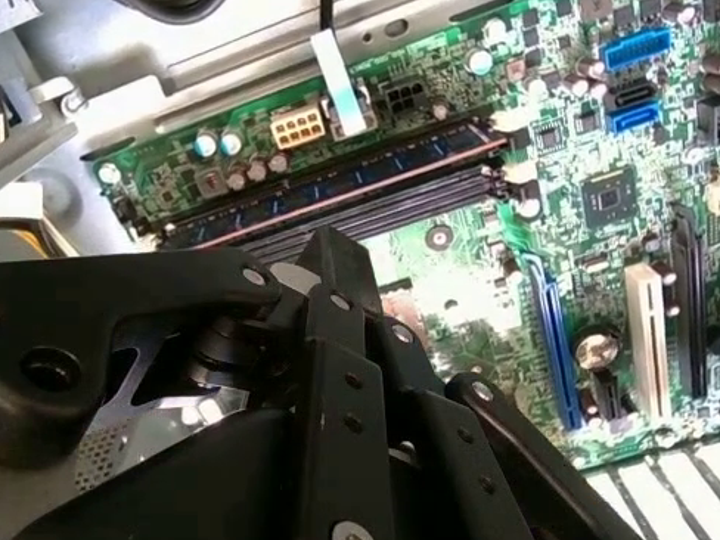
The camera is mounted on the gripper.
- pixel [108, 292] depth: 8 cm
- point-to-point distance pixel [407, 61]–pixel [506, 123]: 4 cm
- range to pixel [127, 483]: 6 cm
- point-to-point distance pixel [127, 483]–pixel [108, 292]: 3 cm
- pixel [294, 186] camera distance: 22 cm
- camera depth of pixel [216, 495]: 7 cm
